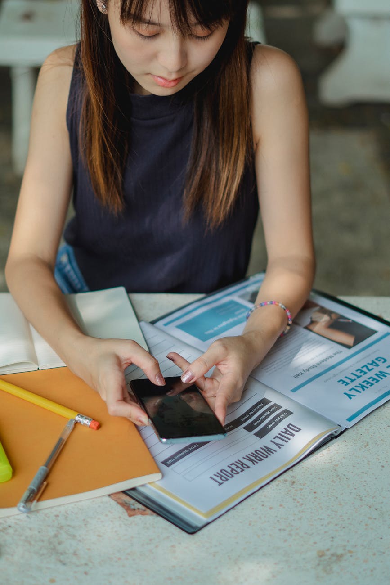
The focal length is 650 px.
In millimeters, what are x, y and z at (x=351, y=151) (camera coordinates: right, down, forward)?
(913, -818, 3789)

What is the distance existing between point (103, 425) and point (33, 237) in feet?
1.69

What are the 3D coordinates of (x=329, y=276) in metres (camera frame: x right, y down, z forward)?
(0.58, -0.07, 2.82)

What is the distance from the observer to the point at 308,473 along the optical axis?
32.0 inches

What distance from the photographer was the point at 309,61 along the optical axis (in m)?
4.96

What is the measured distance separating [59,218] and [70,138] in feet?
0.53

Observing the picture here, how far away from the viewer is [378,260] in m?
2.92

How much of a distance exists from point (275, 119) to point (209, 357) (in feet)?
1.87

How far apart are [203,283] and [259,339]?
48 cm

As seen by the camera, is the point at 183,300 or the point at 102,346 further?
the point at 183,300

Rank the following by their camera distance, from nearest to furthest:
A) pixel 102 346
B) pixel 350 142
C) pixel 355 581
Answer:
pixel 355 581
pixel 102 346
pixel 350 142

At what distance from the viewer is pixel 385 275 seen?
9.27 ft

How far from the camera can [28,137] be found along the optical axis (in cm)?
344

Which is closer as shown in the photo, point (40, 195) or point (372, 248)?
point (40, 195)

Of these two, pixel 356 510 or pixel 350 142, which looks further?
pixel 350 142

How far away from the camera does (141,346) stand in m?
1.02

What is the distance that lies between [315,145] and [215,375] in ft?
10.3

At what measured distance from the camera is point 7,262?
1.25 meters

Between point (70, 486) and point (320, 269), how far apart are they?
2248mm

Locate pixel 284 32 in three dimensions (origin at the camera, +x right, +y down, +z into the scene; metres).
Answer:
(0.75, -2.18, 5.45)

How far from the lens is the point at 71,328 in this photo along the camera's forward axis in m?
1.00

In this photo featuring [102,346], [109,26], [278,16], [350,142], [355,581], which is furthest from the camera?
[278,16]

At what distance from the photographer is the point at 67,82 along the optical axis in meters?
1.28
